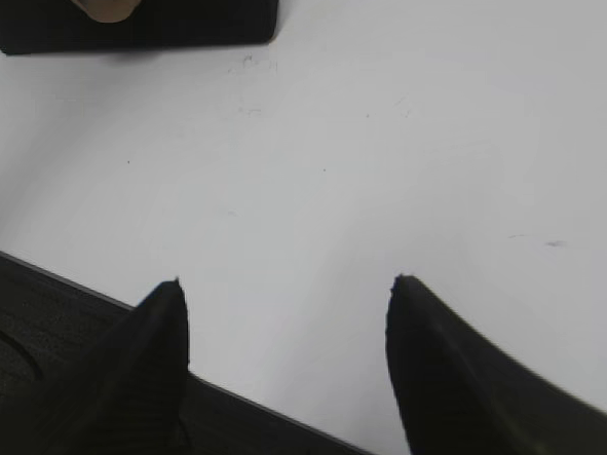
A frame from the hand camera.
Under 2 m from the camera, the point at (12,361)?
yes
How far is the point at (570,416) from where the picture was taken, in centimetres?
6.9 cm
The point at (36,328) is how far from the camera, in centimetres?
112.9 cm
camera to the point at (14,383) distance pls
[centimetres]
108.3 cm
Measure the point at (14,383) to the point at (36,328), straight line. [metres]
0.120 m
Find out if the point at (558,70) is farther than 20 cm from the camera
yes
